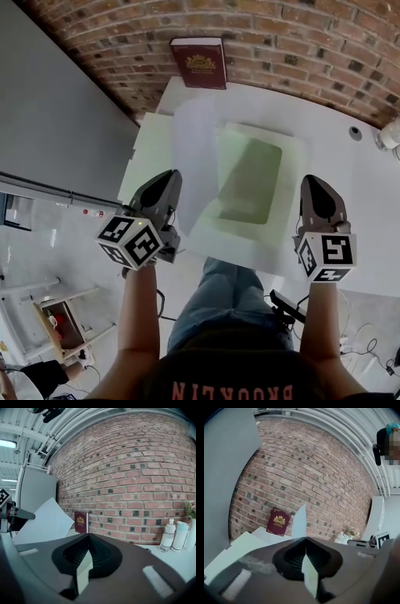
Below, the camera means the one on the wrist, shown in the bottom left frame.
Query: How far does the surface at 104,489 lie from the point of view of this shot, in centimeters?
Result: approximately 47.0cm
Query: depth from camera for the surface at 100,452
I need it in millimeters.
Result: approximately 460mm
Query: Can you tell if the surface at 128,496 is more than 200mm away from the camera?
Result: yes
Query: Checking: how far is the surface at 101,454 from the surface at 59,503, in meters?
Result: approximately 0.857m
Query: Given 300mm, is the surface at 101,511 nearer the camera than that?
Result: no
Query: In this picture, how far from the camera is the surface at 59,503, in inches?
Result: approximately 30.8in
